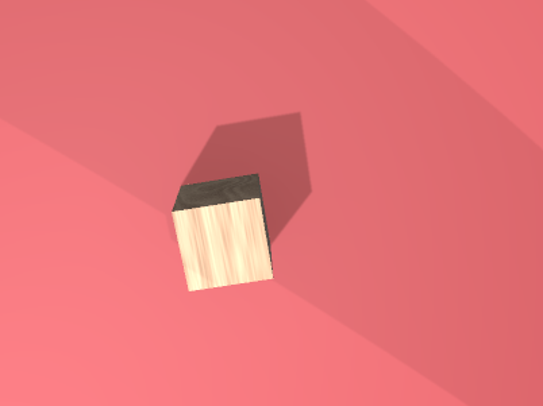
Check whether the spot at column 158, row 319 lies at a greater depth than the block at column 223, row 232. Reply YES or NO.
YES
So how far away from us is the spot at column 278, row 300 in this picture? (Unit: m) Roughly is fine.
0.25 m
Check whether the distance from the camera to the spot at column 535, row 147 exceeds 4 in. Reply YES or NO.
YES
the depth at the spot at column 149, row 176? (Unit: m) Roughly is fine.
0.24 m
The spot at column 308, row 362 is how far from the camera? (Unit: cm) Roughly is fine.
26 cm
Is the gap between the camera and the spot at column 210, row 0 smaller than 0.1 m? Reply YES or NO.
NO
